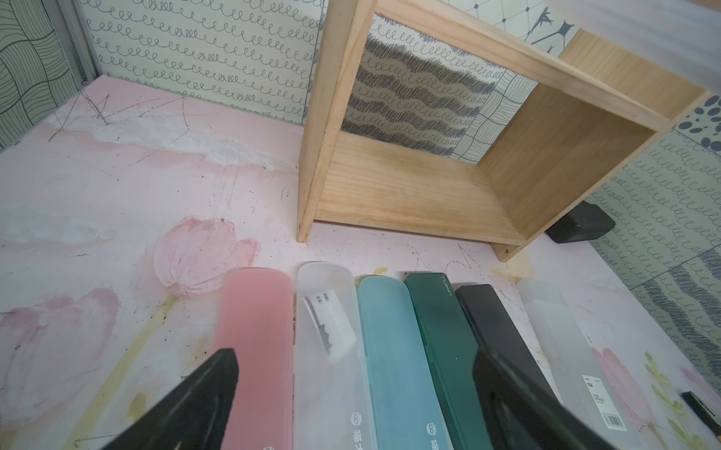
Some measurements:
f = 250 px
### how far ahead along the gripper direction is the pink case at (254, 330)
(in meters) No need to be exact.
0.12

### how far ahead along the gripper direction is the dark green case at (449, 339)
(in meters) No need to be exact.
0.16

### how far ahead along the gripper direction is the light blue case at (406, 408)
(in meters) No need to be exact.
0.09

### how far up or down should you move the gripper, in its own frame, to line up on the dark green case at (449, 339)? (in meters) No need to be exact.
0.18 down

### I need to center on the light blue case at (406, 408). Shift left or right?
right

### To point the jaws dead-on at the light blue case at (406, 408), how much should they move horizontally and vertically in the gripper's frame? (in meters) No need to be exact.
0.05 right; 0.19 down

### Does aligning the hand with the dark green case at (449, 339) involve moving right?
Yep.

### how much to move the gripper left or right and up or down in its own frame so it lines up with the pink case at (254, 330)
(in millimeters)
104 left; 124 down

